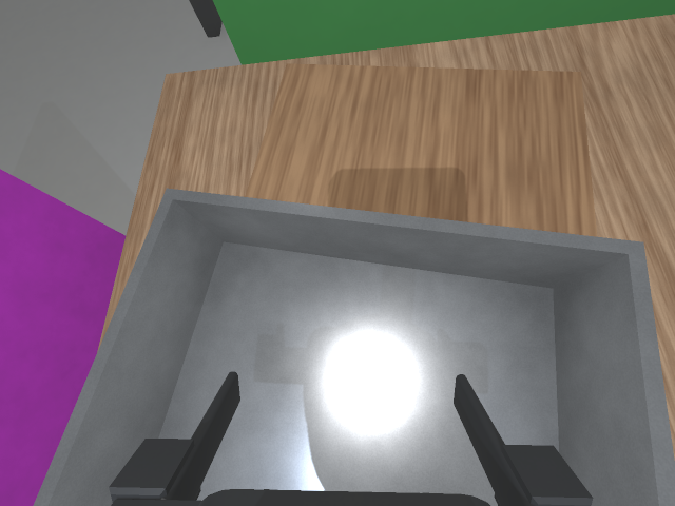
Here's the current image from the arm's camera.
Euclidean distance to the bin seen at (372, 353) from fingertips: 2.6 inches
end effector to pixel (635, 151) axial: 4.9 inches
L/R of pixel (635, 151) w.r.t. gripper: right
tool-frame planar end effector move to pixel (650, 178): 7.9 inches to the right, 3.1 inches up
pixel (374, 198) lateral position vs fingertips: 0.8 inches to the right
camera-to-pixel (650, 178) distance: 8.2 inches
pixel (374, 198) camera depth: 8.9 inches
